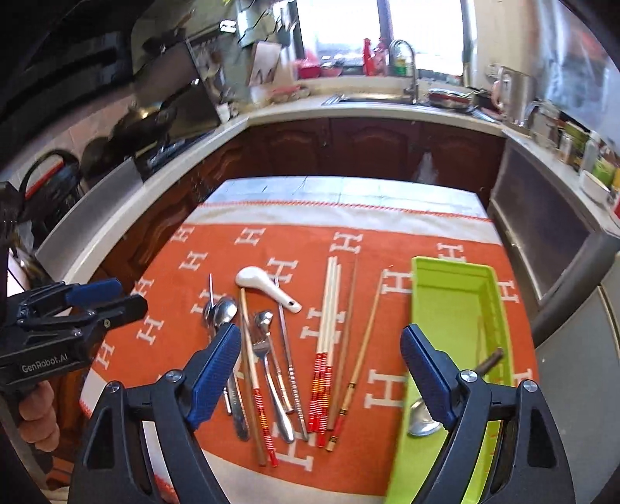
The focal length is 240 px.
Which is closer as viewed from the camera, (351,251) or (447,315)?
(447,315)

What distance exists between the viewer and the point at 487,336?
0.23m

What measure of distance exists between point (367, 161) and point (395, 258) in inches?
28.19

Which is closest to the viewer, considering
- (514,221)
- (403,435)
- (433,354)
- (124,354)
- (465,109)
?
(433,354)

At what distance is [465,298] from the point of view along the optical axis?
28.5 centimetres

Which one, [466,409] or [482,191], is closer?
[466,409]

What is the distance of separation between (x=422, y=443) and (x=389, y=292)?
0.20 m

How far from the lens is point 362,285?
32.2 centimetres

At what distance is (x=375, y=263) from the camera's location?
1.135 feet

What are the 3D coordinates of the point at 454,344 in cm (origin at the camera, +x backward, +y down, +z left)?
(-24.4, 9.5, -16.2)

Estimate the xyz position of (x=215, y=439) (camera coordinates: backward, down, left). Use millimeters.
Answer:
(-191, 190, 115)

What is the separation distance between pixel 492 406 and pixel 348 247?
0.33 metres

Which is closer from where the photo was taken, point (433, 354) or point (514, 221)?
point (433, 354)

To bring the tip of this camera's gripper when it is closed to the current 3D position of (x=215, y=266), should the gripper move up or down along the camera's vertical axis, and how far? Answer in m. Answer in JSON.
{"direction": "up", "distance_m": 0.036}

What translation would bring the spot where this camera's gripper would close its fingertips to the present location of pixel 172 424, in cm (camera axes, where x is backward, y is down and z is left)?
(8.0, 1.2, 4.6)

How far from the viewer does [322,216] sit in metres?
0.44

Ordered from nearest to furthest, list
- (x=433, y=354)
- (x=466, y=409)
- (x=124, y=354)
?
(x=466, y=409) < (x=433, y=354) < (x=124, y=354)

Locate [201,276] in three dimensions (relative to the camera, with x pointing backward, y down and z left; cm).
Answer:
(-36.0, 1.7, 19.8)

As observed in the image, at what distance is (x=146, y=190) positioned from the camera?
1.460ft

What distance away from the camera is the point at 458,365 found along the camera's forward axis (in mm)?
225

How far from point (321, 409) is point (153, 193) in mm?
589

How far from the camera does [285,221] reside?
0.44 metres

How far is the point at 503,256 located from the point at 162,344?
57.2cm

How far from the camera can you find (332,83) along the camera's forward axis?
1.09m

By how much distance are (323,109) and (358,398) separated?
94.0cm

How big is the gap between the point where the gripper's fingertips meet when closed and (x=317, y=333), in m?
0.16

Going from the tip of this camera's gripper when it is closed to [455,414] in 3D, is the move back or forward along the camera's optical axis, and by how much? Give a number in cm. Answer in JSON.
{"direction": "back", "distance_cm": 7.1}
